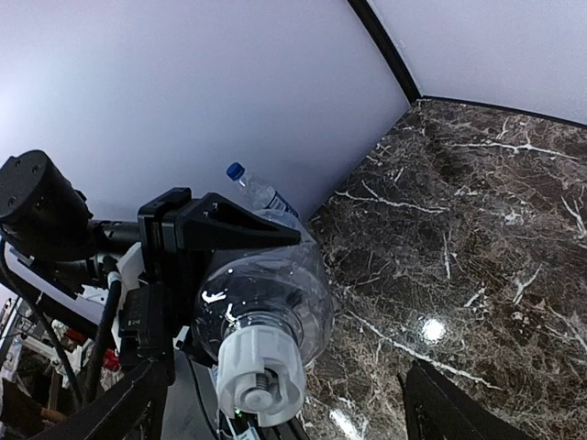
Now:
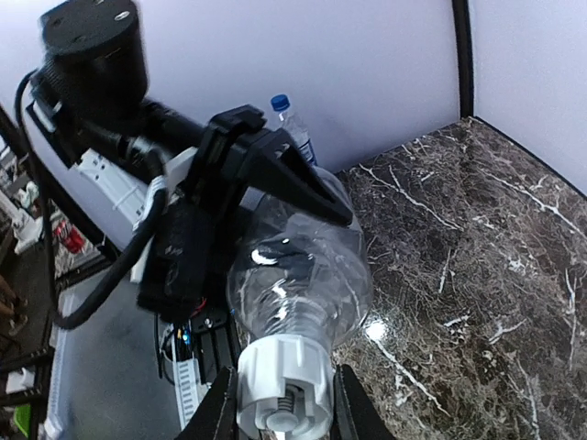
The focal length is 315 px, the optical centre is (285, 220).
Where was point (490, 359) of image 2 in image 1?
[521, 319]
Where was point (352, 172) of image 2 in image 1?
[331, 202]
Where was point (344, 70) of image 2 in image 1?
[282, 114]
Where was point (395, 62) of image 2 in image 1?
[326, 85]
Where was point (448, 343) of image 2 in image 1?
[475, 321]
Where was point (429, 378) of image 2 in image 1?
[469, 362]
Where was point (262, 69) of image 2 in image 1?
[210, 146]
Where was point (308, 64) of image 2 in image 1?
[248, 124]
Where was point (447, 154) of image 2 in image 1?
[409, 145]
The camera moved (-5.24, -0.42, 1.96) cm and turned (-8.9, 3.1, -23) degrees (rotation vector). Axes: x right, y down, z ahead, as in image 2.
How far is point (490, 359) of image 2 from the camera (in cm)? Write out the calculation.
Match in image 1: (521, 319)
Lens distortion: too large to triangulate
Estimated depth ≈ 33.2 cm
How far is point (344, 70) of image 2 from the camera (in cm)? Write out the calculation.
Match in image 1: (282, 114)
Lens distortion: too large to triangulate
Estimated depth ≈ 59.9 cm
